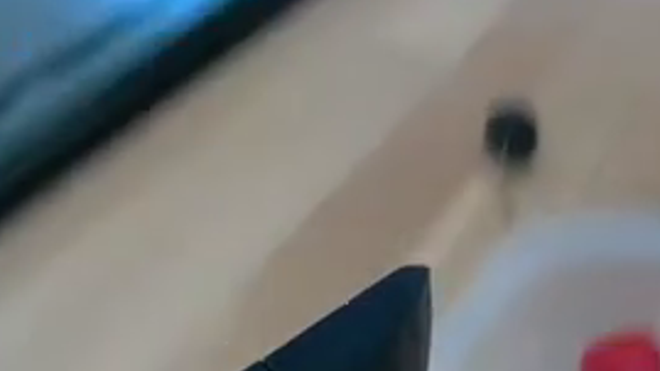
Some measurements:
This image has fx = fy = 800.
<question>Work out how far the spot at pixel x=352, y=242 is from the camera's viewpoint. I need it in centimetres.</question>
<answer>31.0 centimetres.</answer>
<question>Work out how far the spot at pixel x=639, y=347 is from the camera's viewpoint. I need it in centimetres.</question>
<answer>23.8 centimetres.</answer>
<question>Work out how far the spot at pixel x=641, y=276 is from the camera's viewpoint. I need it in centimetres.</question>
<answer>27.7 centimetres.</answer>
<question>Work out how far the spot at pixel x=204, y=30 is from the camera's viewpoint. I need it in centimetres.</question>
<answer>40.2 centimetres.</answer>
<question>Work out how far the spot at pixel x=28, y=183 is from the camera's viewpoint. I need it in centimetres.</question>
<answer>34.7 centimetres.</answer>
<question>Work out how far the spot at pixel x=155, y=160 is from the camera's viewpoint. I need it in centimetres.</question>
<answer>35.9 centimetres.</answer>
